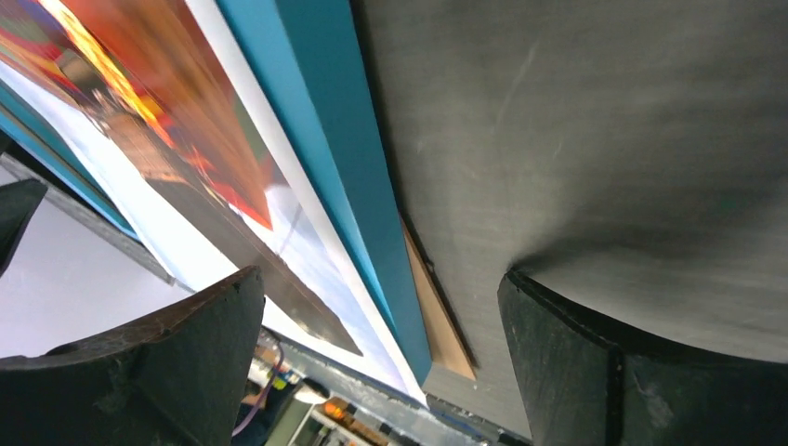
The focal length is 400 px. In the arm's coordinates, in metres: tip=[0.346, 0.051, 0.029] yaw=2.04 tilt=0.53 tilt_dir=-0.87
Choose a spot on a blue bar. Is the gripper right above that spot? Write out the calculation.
Blue bar: at (334, 186)
Where the gripper would land: (384, 270)
Gap right in the image ≈ -0.012 m
Gap up in the image ≈ 0.049 m
Image right, in the arm's axes = (cos(yaw), sin(yaw)) = (cos(2.04), sin(2.04)) = (-0.452, 0.892)
Image up, in the arm's axes = (-sin(yaw), cos(yaw)) = (-0.892, -0.452)
Move = gap right × image right + gap up × image up = -0.012 × (-0.452, 0.892) + 0.049 × (-0.892, -0.452) = (-0.038, -0.033) m
Goal = tip + move = (0.346, 0.051) + (-0.038, -0.033) = (0.308, 0.018) m
Distance to move = √((-0.038)² + (-0.033)²) = 0.050 m
Lined up (within 0.02 m)? 0.050 ≥ 0.02, so no
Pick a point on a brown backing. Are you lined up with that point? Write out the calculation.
Brown backing: at (437, 315)
Where the gripper would land: (384, 270)
Gap right in the image ≈ 0.019 m
Gap up in the image ≈ -0.059 m
Image right, in the arm's axes = (cos(yaw), sin(yaw)) = (cos(2.04), sin(2.04)) = (-0.452, 0.892)
Image up, in the arm's axes = (-sin(yaw), cos(yaw)) = (-0.892, -0.452)
Move = gap right × image right + gap up × image up = 0.019 × (-0.452, 0.892) + (-0.059) × (-0.892, -0.452) = (0.044, 0.044) m
Goal = tip + move = (0.346, 0.051) + (0.044, 0.044) = (0.390, 0.095) m
Distance to move = √(0.044² + 0.044²) = 0.062 m
Lined up (within 0.02 m)? 0.062 ≥ 0.02, so no
